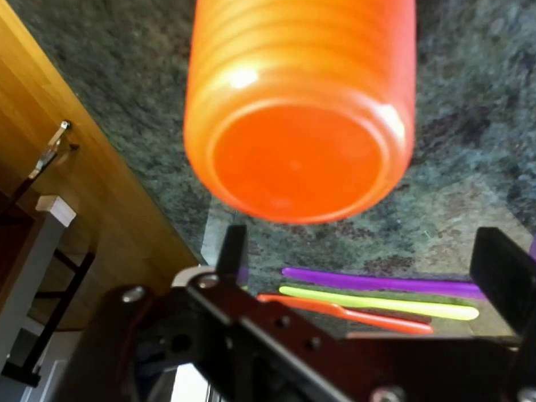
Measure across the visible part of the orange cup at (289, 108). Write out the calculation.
True size ≈ 5.5 cm
Edge pixels: (185, 108), (415, 108)
Size in the image = 415 − 185 = 230 px
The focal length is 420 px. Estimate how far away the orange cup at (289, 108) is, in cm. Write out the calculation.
Distance from the camera = focal length × true size / size in the image = 420 × 5.5 / 230 = 10.0 cm
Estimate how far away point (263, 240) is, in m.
0.296
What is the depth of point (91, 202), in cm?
198.1
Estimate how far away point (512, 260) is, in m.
0.132
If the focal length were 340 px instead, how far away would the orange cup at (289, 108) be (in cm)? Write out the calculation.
Distance from the camera = focal length × true size / size in the image = 340 × 5.5 / 230 = 8.1 cm
